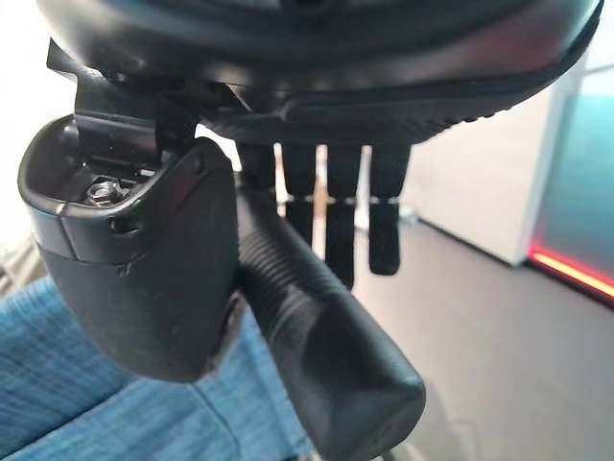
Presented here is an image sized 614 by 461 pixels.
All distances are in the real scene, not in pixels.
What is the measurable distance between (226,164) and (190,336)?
4.8cm

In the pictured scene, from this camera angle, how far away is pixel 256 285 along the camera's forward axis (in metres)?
0.088

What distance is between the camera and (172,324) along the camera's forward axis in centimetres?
7.5

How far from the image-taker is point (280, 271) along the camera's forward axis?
0.086 metres

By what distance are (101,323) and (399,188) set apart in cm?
12.1

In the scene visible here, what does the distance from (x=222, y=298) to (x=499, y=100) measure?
83 mm

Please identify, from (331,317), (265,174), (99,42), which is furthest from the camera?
(265,174)

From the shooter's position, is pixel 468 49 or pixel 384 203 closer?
pixel 468 49

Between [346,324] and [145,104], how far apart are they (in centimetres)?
6.6

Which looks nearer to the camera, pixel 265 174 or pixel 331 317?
pixel 331 317

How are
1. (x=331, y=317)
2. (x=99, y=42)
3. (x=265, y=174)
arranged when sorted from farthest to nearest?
(x=265, y=174) > (x=331, y=317) > (x=99, y=42)

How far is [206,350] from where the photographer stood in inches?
3.35

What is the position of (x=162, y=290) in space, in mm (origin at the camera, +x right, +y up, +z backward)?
(-35, -12, -70)

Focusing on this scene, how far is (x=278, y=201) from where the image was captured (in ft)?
0.411

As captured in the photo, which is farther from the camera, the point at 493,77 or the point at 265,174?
the point at 265,174

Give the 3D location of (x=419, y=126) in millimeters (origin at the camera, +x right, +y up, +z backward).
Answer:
(33, 33, -84)

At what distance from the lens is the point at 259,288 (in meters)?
0.087

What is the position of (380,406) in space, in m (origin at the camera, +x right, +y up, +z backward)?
(0.015, -0.035, -0.060)

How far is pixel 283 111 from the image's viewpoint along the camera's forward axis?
2.49 inches

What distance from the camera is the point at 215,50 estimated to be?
0.163ft

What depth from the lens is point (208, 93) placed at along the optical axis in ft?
0.206

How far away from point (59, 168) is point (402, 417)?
91 millimetres

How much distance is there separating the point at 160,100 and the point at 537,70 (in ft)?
0.249
